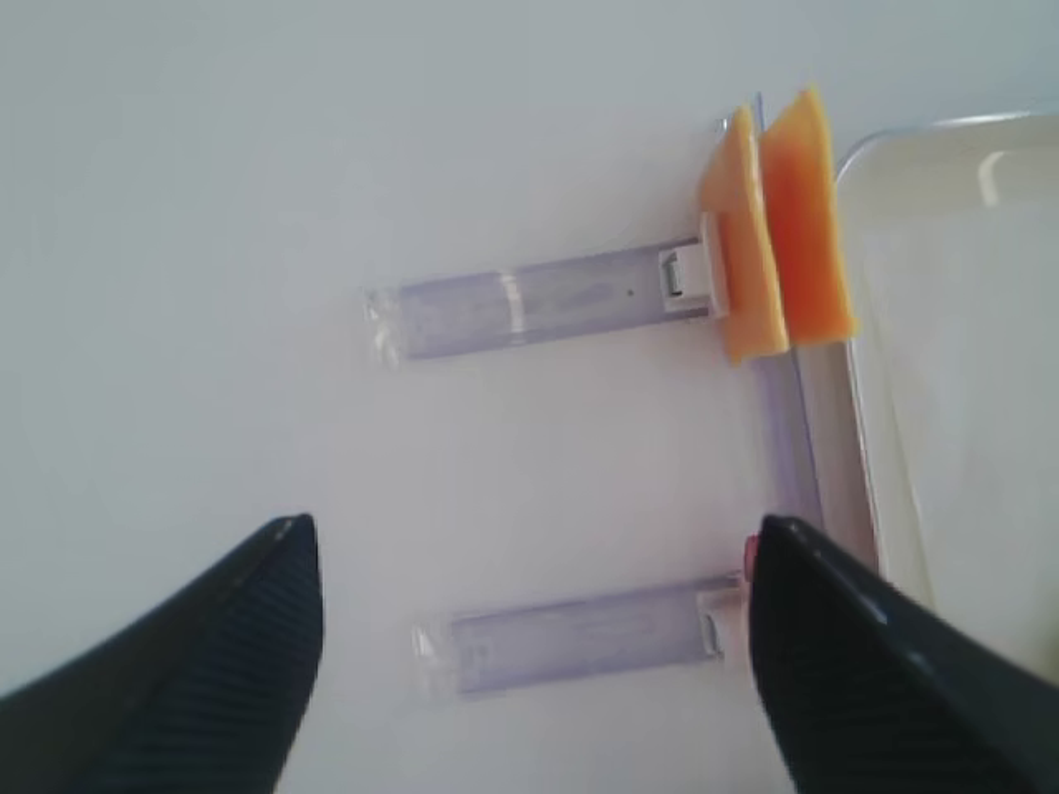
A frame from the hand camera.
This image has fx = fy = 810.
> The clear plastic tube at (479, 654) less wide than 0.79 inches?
nope
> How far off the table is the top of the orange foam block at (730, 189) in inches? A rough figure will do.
approx. 4 inches
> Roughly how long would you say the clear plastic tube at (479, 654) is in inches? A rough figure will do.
approx. 6 inches
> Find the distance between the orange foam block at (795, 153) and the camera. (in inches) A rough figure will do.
approx. 11 inches
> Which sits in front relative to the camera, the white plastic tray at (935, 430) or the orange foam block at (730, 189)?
the orange foam block
